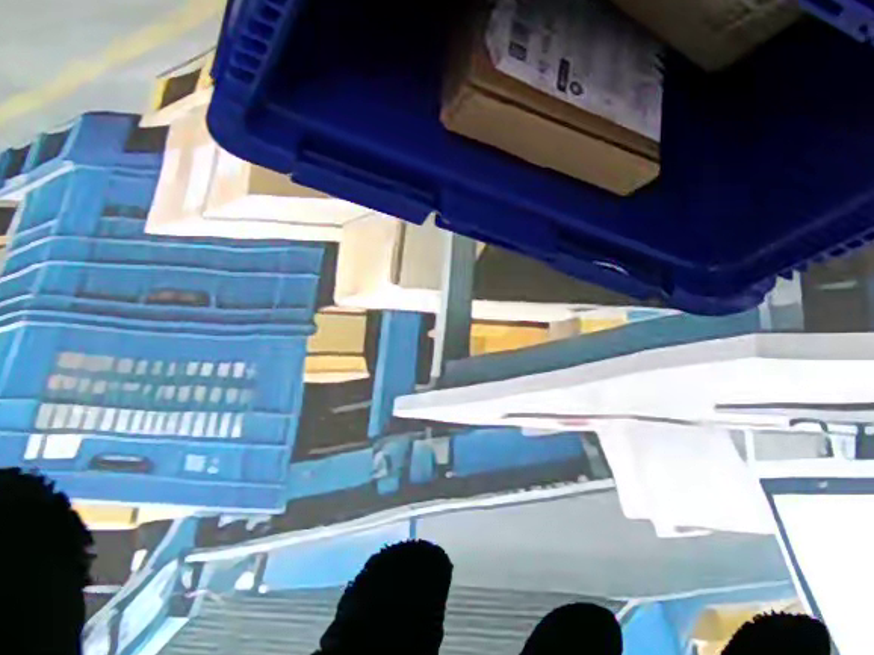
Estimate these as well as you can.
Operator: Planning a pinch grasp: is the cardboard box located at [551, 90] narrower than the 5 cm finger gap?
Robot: no
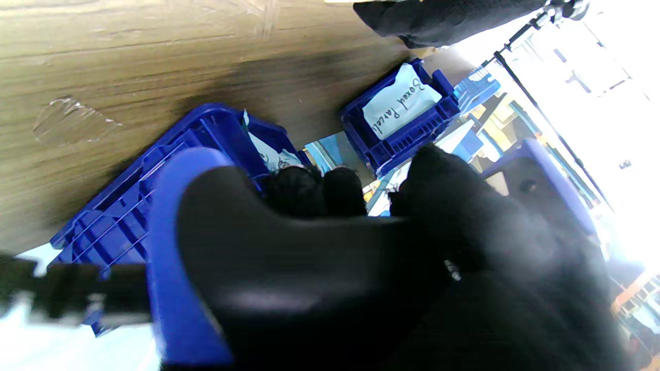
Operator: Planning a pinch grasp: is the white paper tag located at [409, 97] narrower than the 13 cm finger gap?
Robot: yes
